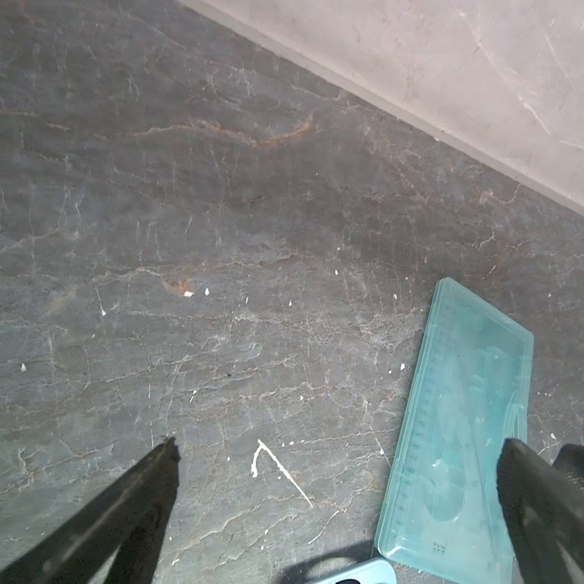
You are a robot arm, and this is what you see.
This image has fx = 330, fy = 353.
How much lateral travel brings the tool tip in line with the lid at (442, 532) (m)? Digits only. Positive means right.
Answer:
0.098
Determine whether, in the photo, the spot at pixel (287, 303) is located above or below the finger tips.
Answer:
above
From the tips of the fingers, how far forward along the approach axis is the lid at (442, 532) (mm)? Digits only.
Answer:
113
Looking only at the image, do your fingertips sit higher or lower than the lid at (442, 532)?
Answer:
higher
